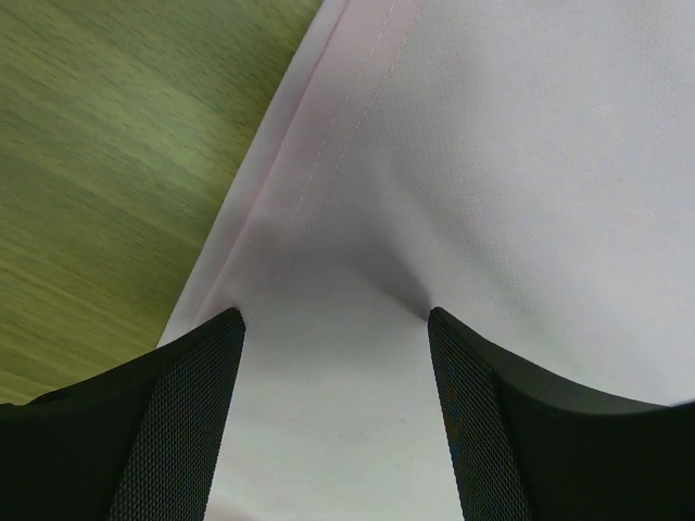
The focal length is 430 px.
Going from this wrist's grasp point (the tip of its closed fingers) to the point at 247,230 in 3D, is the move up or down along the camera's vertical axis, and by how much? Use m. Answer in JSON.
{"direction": "up", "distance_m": 0.028}

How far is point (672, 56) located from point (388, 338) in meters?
0.121

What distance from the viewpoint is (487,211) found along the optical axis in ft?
0.448

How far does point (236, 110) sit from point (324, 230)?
4.4 cm

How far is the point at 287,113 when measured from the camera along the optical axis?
12.0 cm

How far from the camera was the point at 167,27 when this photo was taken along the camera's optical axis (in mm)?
109

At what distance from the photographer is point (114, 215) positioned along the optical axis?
13.3 centimetres

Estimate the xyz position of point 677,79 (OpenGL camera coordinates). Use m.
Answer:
(0.093, 0.053, -0.120)

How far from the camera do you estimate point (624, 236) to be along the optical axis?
5.62 inches

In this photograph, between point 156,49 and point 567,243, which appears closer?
point 156,49

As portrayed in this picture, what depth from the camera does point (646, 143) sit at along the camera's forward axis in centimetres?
12.8

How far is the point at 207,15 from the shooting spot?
0.356 feet

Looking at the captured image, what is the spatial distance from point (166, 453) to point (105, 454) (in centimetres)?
2.3

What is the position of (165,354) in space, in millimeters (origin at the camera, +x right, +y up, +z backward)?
(-44, -21, -101)

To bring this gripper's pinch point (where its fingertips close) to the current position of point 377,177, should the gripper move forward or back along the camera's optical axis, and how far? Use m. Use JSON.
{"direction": "back", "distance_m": 0.019}

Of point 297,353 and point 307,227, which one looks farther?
point 297,353

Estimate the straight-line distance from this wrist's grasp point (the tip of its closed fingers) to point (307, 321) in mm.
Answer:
11

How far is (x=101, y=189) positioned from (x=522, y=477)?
0.438 ft

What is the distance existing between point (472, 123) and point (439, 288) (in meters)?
0.056

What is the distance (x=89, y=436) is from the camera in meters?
0.063

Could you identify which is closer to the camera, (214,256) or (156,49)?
(156,49)

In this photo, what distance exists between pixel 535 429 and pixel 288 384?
120 mm

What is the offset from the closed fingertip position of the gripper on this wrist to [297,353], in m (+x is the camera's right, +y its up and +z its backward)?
(-0.014, -0.017, -0.011)

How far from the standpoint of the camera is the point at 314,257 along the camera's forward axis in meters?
0.142

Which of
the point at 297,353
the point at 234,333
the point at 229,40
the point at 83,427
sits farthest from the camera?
the point at 297,353

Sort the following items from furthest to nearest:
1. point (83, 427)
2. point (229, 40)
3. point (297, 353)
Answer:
point (297, 353) > point (229, 40) > point (83, 427)

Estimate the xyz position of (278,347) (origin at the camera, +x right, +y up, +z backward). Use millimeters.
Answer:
(-27, -30, -159)
